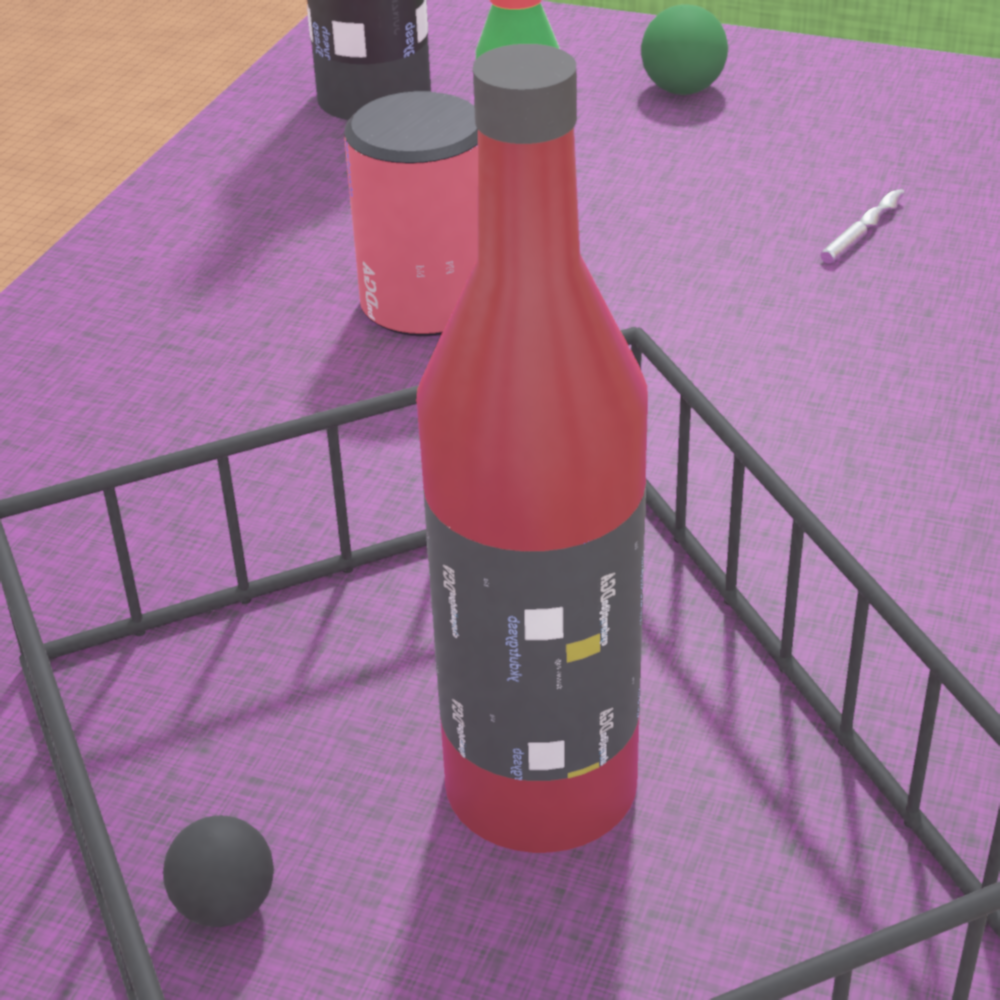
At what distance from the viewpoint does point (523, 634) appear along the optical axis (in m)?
0.59

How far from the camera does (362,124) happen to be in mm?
897

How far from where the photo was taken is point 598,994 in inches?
24.25

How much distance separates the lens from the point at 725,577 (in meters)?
0.77

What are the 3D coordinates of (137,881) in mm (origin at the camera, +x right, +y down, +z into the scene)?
(-136, 143, 661)

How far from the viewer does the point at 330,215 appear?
1.05 metres

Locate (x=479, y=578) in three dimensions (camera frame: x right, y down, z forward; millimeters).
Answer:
(-7, 26, 586)

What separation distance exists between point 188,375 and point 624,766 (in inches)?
14.68

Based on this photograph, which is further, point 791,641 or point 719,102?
point 719,102

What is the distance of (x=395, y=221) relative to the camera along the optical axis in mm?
896

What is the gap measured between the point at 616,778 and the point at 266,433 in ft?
0.68

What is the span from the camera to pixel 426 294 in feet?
3.02

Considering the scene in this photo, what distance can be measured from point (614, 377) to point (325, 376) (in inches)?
15.10

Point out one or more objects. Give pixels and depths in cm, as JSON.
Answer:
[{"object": "bottle", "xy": [534, 492], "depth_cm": 55.6}]

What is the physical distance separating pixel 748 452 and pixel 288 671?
0.21 m

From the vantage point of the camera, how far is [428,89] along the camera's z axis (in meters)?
1.16

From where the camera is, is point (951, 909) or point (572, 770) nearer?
point (951, 909)

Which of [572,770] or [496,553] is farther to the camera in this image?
[572,770]
